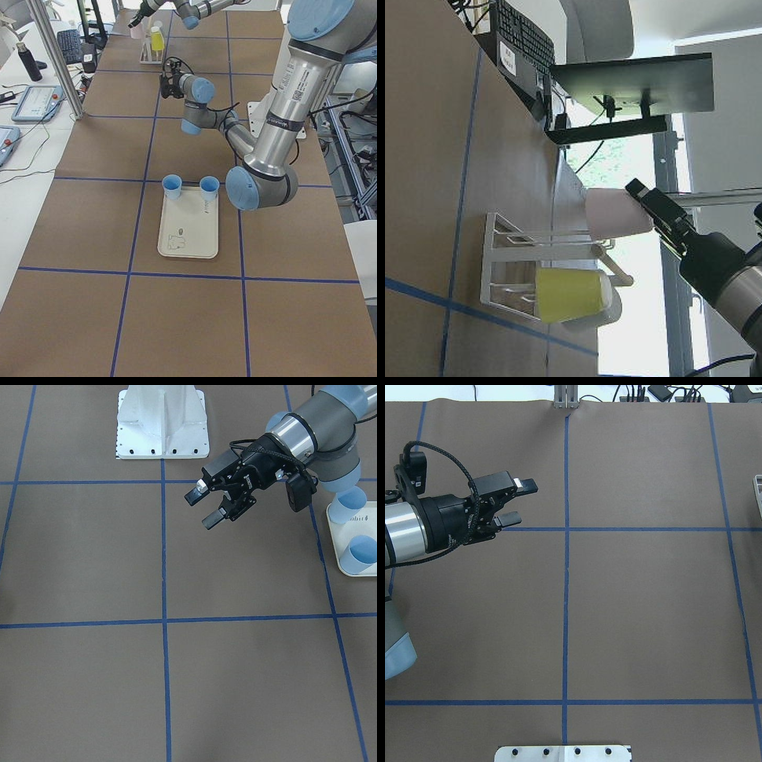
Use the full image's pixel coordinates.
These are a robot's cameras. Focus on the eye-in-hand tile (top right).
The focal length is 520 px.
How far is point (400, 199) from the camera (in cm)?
58.3
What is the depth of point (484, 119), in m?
0.825
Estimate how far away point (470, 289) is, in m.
0.714
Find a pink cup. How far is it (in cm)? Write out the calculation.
Location: (614, 213)
Opposite edges: (587, 215), (642, 209)
Size in the image = √((642 - 587)² + (215 - 209)²) = 55 px
Real size ≈ 8.4 cm
Depth = focal length × real size / size in the image = 520 × 8.4 / 55 = 79.4 cm
